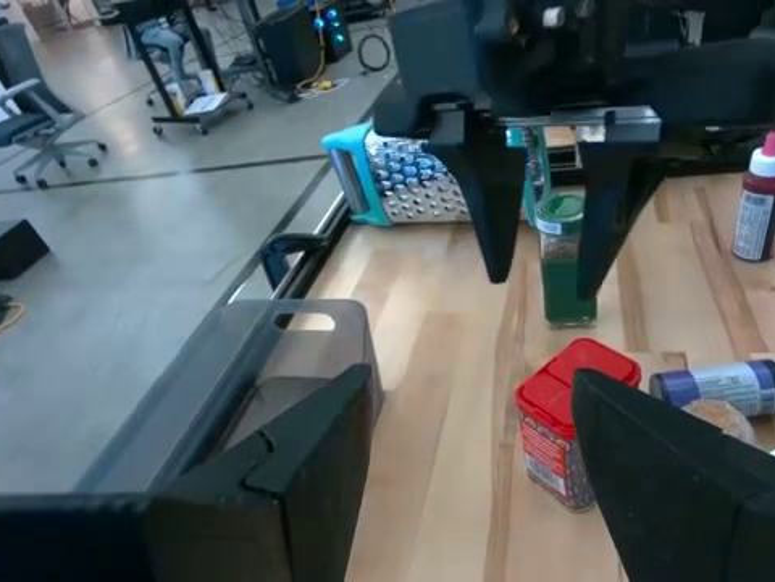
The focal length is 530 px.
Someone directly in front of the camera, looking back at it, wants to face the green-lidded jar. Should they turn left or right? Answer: Left.
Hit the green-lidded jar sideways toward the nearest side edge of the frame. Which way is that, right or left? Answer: Right.
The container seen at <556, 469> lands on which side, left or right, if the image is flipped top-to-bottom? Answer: Right.
